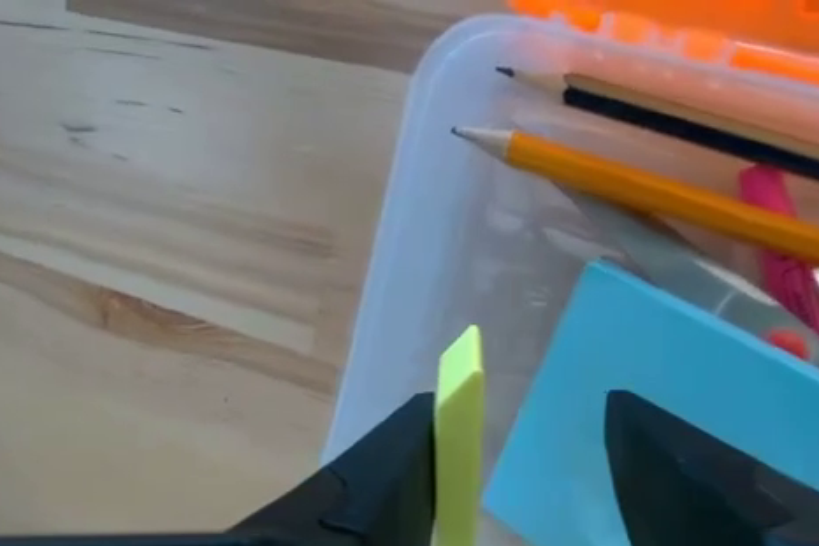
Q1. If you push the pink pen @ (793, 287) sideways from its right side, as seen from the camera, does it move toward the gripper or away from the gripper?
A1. toward the gripper

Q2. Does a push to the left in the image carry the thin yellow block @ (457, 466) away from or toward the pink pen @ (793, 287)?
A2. away from

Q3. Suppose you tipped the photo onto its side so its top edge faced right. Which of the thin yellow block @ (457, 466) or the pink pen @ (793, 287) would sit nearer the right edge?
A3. the pink pen

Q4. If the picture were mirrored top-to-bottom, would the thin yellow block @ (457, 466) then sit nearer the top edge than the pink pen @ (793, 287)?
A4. yes

